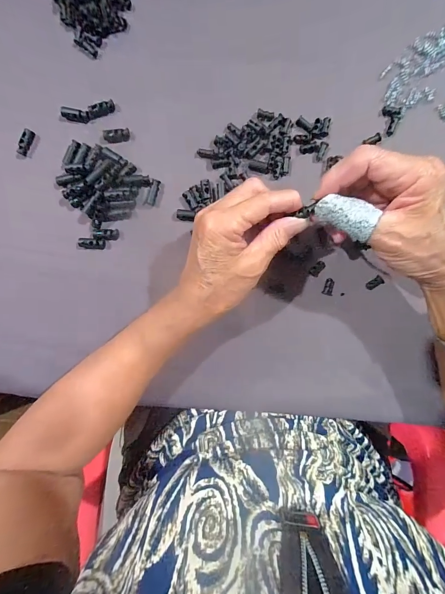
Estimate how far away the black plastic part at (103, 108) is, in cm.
28.1
